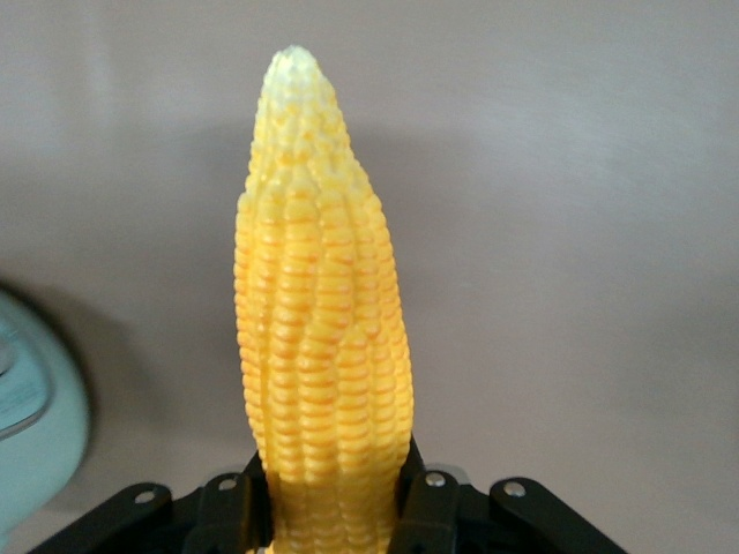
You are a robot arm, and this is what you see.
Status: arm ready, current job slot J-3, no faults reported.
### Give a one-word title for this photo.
Corn

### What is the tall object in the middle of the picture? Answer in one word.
Corn

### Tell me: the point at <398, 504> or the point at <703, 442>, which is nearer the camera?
the point at <398, 504>

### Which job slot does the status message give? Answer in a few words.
Job slot J-3

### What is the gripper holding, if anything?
A yellow ear of corn

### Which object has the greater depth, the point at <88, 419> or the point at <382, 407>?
the point at <88, 419>

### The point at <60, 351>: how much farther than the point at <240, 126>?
7.0 cm

